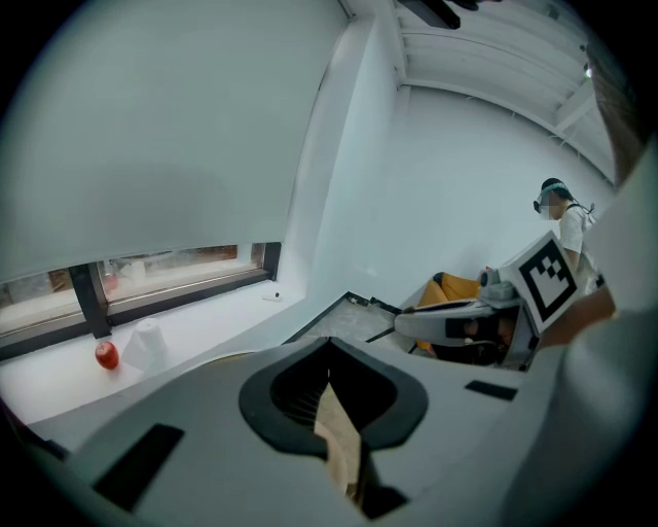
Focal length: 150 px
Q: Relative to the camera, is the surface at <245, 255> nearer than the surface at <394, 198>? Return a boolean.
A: True
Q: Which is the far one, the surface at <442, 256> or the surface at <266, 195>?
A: surface at <442, 256>
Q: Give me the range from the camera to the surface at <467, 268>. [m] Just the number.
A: 1.28
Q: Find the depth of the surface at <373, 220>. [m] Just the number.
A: 1.61
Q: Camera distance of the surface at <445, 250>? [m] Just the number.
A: 1.36
